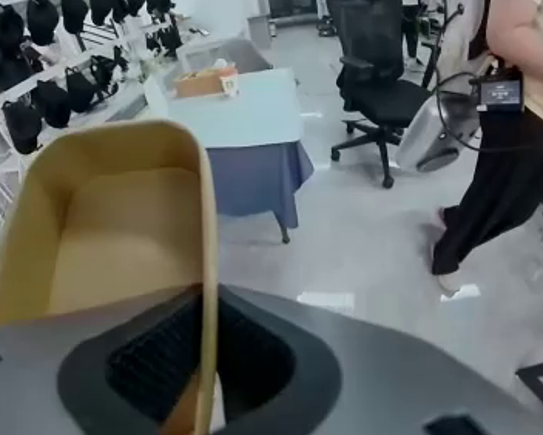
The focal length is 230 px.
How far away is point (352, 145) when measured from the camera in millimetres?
1533

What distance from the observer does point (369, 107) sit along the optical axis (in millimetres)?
1170

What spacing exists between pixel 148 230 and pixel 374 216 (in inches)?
51.94

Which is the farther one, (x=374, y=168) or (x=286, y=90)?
(x=374, y=168)

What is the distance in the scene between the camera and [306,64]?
122.34 inches

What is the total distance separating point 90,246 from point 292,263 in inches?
42.74

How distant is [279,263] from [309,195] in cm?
48.2

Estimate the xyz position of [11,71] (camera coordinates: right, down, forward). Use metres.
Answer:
(-1.253, -0.679, 0.537)

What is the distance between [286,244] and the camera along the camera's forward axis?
4.053 feet

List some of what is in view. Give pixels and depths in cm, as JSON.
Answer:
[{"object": "container", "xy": [116, 241], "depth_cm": 13.0}, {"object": "table", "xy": [242, 108], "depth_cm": 82.2}]

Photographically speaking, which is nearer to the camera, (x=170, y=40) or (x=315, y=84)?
(x=170, y=40)

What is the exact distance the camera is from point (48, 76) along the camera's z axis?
650 mm

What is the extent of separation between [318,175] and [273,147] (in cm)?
90.9

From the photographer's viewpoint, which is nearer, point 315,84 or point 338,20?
point 338,20

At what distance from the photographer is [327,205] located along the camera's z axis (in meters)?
1.38

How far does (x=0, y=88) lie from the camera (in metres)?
0.51

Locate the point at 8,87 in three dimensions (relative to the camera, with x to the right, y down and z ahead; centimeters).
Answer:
(-125.1, -58.9, 54.8)

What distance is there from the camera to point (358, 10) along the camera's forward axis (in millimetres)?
1062
